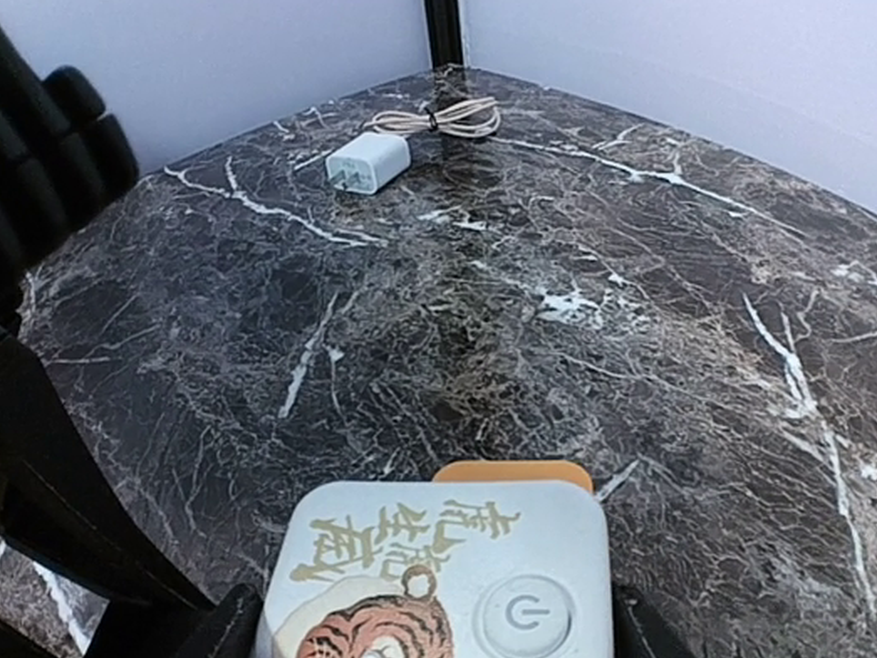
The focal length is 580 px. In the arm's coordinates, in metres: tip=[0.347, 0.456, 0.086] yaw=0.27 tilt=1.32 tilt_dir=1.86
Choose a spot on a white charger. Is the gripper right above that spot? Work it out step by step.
White charger: at (368, 158)
Where the gripper would land: (434, 620)
Gap right in the image ≈ -0.046 m
Gap up in the image ≈ 0.317 m
Image right, in the arm's axes = (cos(yaw), sin(yaw)) = (cos(0.27), sin(0.27)) = (0.964, 0.267)
Image up, in the arm's axes = (-sin(yaw), cos(yaw)) = (-0.267, 0.964)
Move = gap right · image right + gap up · image up = -0.046 · (0.964, 0.267) + 0.317 · (-0.267, 0.964) = (-0.129, 0.293) m
New position = tip + move = (0.347, 0.456) + (-0.129, 0.293) = (0.218, 0.749) m
Length of the move = √((-0.129)² + 0.293²) = 0.320 m
Lined up (within 0.02 m)? 0.320 ≥ 0.02, so no
